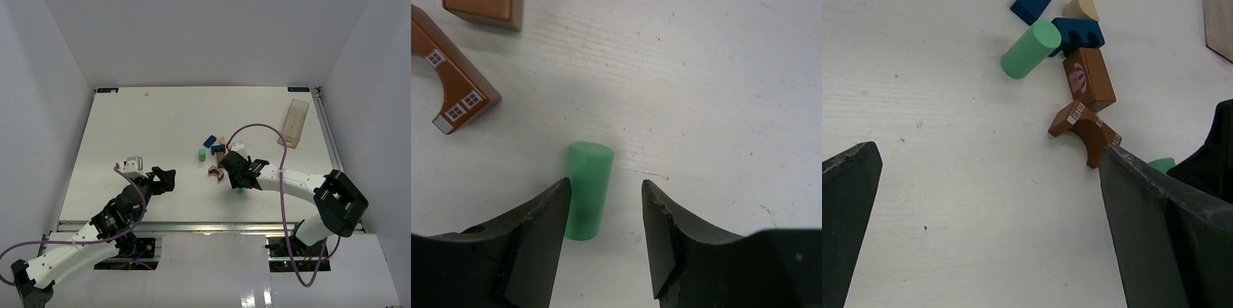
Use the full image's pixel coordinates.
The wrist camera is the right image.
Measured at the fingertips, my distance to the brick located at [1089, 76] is 26.7 centimeters.
